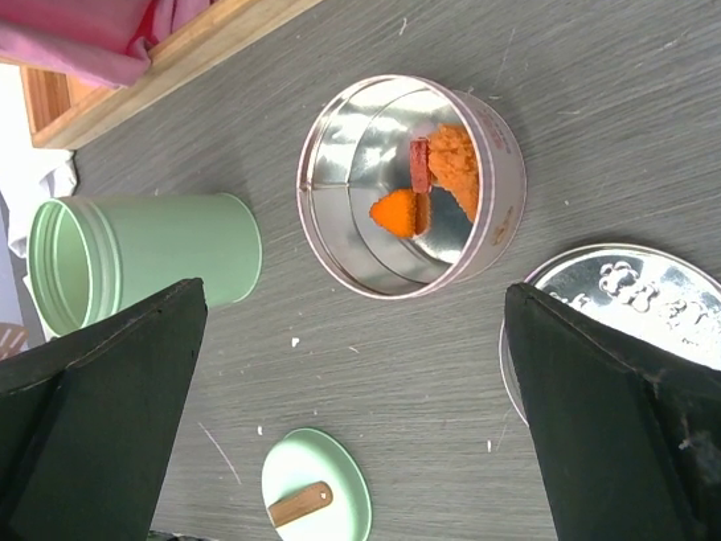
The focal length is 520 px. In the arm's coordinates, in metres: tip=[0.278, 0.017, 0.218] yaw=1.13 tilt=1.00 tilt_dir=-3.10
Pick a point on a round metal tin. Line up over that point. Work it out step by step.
Round metal tin: pixel (639, 290)
Going straight down, the gripper lands at: (558, 249)
Error right in the picture ≈ 0.044 m
Error up in the picture ≈ -0.021 m
Picture right, in the arm's axes = (cos(yaw), sin(yaw)) = (cos(1.13), sin(1.13)) = (0.427, 0.904)
Picture up, in the arm's axes = (-sin(yaw), cos(yaw)) = (-0.904, 0.427)
Move = error right × picture right + error up × picture up = 0.044 × (0.427, 0.904) + (-0.021) × (-0.904, 0.427) = (0.038, 0.031) m
Goal = tip + move = (0.278, 0.017) + (0.038, 0.031) = (0.316, 0.048) m
Distance to move = √(0.038² + 0.031²) = 0.049 m
Already lined up (within 0.02 m)? 0.049 ≥ 0.02, so no
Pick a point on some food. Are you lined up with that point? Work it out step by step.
Food: pixel (454, 167)
Going straight down, the gripper lands at: (558, 249)
Error right in the picture ≈ -0.049 m
Error up in the picture ≈ 0.049 m
Picture right, in the arm's axes = (cos(yaw), sin(yaw)) = (cos(1.13), sin(1.13)) = (0.427, 0.904)
Picture up, in the arm's axes = (-sin(yaw), cos(yaw)) = (-0.904, 0.427)
Move = error right × picture right + error up × picture up = -0.049 × (0.427, 0.904) + 0.049 × (-0.904, 0.427) = (-0.065, -0.023) m
Goal = tip + move = (0.278, 0.017) + (-0.065, -0.023) = (0.213, -0.006) m
Distance to move = √((-0.065)² + (-0.023)²) = 0.069 m
Lined up (within 0.02 m)? 0.069 ≥ 0.02, so no
